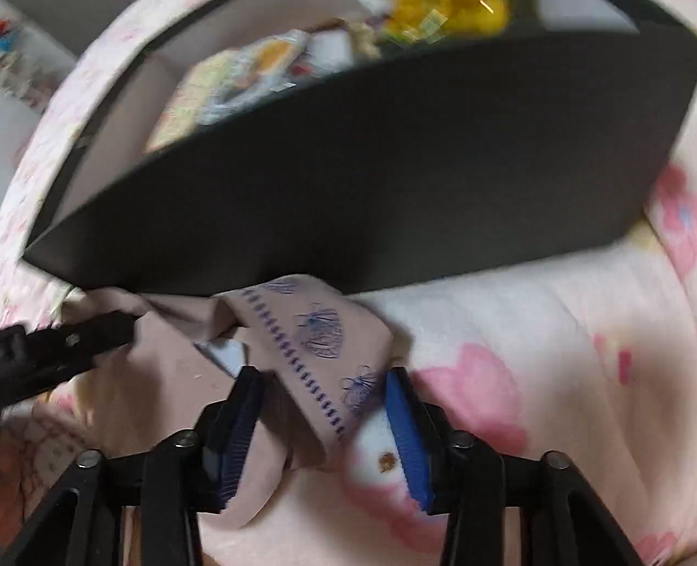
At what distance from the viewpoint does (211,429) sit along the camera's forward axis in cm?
7.7

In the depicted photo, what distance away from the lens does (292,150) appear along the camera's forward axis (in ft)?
0.217

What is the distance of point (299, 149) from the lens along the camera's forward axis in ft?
0.217

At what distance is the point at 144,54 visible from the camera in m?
0.202

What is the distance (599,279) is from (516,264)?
34mm

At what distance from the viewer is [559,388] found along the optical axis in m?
0.092

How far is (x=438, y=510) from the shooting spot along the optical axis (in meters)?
0.063

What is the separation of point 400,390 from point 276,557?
0.084 meters

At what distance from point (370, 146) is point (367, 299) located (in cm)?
7.5

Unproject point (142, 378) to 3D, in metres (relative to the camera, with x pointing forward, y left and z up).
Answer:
(0.141, 0.102, -0.048)

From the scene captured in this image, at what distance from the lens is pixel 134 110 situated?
0.652ft

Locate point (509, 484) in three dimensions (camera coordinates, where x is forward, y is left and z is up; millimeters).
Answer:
(65, -40, -48)

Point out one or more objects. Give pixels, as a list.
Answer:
- cloth (313, 344)

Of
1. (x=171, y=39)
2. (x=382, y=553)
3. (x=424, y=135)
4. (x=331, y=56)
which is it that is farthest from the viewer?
(x=171, y=39)

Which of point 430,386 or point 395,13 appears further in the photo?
point 395,13

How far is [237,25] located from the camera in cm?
20.1

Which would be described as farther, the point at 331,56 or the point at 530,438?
the point at 331,56

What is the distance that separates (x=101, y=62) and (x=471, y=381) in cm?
105.5
